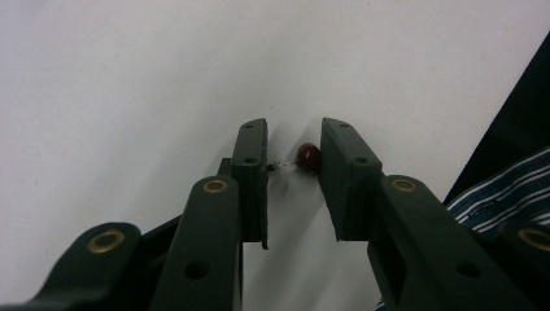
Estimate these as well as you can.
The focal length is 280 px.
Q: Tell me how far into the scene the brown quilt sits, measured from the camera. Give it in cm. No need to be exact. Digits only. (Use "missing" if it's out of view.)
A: missing
